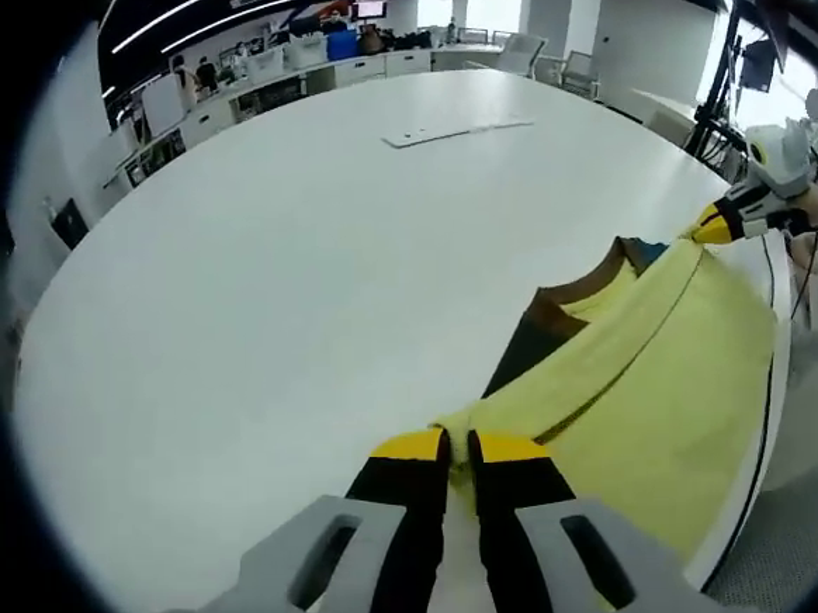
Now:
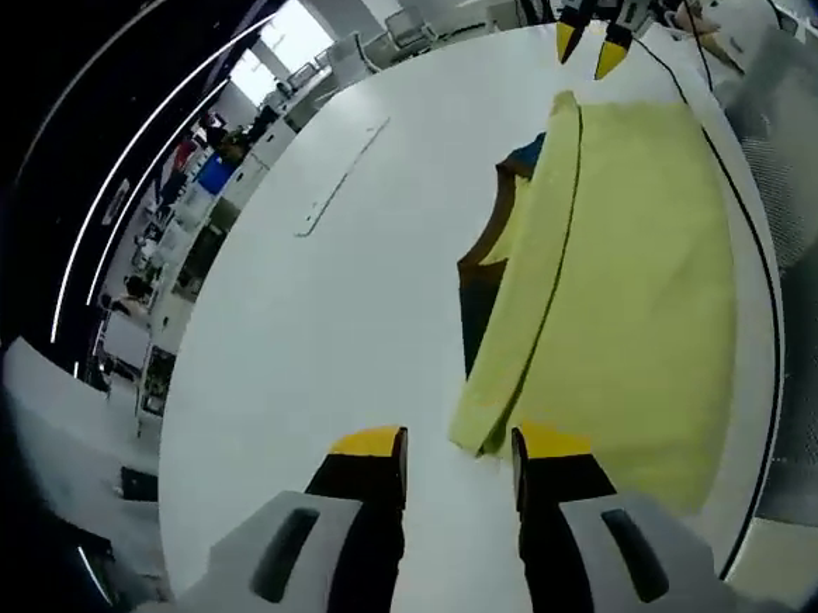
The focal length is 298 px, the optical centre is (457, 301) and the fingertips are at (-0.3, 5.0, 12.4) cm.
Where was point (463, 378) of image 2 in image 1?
[477, 395]
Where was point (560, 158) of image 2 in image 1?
[669, 278]
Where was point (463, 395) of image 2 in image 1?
[474, 407]
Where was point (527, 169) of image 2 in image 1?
[639, 262]
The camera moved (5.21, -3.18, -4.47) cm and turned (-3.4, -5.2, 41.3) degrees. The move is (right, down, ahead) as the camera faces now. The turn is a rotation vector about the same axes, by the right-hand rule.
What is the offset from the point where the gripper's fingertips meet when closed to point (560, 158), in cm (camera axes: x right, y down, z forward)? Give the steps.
Same point in image 1: (669, 278)
Lens distortion: too large to triangulate
Depth by eye ≈ 25.9 cm
Right of the camera ≈ 10.2 cm
Down from the camera ≈ -14.3 cm
Offset = (right, down, depth) - fingertips = (10.2, -14.3, 25.9) - (-0.3, 5.0, 12.4) = (10.5, -19.3, 13.5) cm
Would the fingertips close on that exact spot? no
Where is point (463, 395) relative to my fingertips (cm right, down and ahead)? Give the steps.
Same point in image 1: (474, 407)
Lens distortion: small
Without the rotation = (474, 407) rotated by (3.4, 5.2, -41.3) degrees = (559, 344)
Shift in x = 559 - 463 = 96 px
Pixels from centre = 559 - 457 = 102 px
Depth = (focal length × move right - pixels from centre × move ahead) / shift = (298 × 5.21 - 102 × (-4.47)) / 96 = (1552.58 - (-455.94)) / 96 = 2008.52 / 96 = 20.9 cm
Right of the camera ≈ 0.4 cm
Down from the camera ≈ 6.8 cm
Offset = (right, down, depth) - fingertips = (0.4, 6.8, 20.9) - (-0.3, 5.0, 12.4) = (0.7, 1.8, 8.5) cm
Would the fingertips close on that exact spot? no
